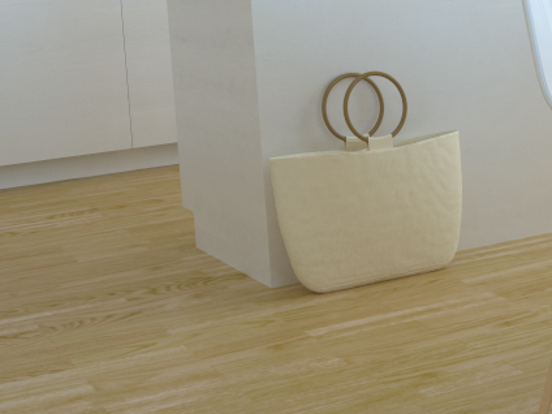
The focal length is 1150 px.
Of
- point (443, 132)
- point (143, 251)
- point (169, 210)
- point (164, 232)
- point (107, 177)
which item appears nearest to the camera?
point (443, 132)

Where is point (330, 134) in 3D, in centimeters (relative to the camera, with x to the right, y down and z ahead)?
(13, -17, 277)

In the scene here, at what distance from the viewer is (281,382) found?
2157 mm

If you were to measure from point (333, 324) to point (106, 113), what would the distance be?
2155mm

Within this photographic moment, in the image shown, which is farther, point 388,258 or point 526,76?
point 526,76

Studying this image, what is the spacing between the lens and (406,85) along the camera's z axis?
2833 millimetres

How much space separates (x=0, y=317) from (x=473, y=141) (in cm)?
122

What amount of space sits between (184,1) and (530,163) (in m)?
1.01

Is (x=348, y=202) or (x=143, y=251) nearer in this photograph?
(x=348, y=202)

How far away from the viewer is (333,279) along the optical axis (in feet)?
8.79

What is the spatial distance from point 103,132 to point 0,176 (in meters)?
0.41

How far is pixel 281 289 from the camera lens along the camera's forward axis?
9.01 feet

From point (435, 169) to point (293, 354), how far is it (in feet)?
2.21

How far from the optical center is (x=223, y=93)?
2.87 metres

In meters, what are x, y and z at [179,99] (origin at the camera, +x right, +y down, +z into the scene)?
(-0.27, -0.30, 3.19)

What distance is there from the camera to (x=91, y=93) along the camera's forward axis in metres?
4.35

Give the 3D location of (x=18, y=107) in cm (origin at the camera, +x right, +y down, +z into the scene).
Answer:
(-94, -37, 424)

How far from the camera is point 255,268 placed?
112 inches

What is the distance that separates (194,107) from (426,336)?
104 centimetres

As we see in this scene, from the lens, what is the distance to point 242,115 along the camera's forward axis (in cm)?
277

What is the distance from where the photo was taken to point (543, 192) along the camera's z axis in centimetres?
305

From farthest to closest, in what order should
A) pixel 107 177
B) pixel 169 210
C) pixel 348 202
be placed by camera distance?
pixel 107 177 → pixel 169 210 → pixel 348 202

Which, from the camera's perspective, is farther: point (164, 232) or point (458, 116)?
point (164, 232)
